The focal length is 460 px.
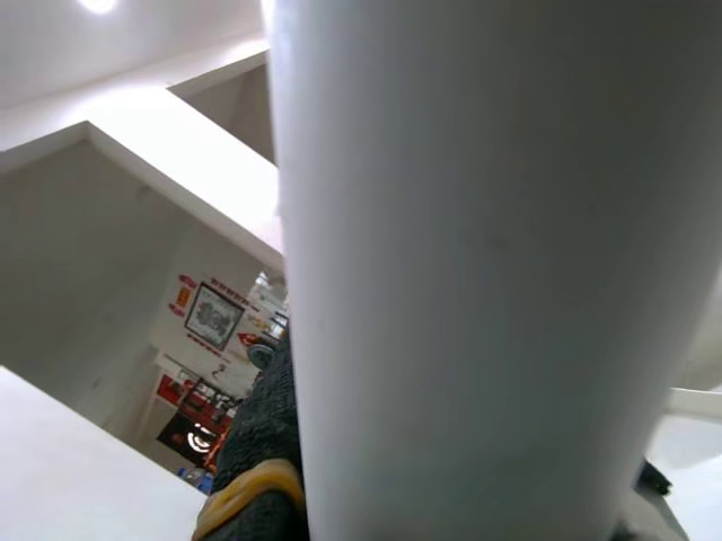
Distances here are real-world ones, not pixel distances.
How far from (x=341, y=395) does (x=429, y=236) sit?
0.090 feet

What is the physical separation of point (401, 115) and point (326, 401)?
0.132 ft

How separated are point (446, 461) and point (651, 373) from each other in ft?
0.093

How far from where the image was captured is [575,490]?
61 mm

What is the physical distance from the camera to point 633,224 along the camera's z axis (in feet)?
0.151

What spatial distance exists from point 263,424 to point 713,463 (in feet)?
1.063

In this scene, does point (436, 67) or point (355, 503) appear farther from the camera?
point (355, 503)

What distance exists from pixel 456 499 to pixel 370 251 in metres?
0.037

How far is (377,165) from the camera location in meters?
0.046

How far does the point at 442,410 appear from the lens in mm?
56

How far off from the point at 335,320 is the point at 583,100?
0.036 metres

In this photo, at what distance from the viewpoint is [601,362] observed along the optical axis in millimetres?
53

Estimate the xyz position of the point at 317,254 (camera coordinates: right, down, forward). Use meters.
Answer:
(-0.005, -0.002, 0.054)

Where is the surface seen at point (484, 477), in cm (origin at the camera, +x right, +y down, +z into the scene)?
(1.6, 2.8, 6.0)

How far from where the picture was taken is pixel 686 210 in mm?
45

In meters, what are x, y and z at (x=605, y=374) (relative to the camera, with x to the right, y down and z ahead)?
(0.029, 0.013, 0.054)

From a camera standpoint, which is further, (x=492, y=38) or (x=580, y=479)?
(x=580, y=479)

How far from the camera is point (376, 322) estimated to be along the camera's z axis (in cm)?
5.3

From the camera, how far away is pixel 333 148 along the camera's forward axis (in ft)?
0.161

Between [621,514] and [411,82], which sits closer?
[411,82]

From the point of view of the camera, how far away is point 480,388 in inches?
2.13
